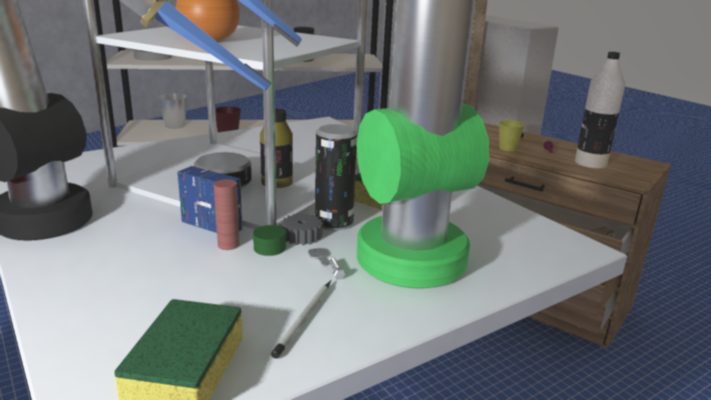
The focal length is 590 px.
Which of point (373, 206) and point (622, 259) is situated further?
point (373, 206)

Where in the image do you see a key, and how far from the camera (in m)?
[318, 255], 0.716 m

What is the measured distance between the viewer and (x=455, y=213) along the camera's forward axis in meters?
0.854

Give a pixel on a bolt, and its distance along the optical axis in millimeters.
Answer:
(337, 270), 669 millimeters

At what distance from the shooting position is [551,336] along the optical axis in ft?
5.699

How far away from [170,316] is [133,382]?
0.262 feet

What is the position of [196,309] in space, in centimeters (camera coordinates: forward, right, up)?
(54.7, -14.8, -10.2)

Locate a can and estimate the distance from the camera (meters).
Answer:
(335,175), 0.752 meters

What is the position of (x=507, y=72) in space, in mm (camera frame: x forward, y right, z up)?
(2036, 525, 440)

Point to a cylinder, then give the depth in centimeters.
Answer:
[269, 240], 70.9 centimeters

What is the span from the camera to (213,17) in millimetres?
756

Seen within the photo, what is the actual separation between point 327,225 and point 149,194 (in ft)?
0.914

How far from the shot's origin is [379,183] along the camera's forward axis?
2.120 feet

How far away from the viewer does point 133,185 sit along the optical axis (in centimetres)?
88.1

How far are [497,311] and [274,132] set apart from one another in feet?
1.084

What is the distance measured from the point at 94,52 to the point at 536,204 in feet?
4.701

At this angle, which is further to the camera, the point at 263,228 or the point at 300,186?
the point at 300,186

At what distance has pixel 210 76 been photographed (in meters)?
1.021

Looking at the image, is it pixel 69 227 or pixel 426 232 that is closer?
pixel 426 232

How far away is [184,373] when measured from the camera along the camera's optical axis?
1.534ft

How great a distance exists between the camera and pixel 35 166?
70.9cm
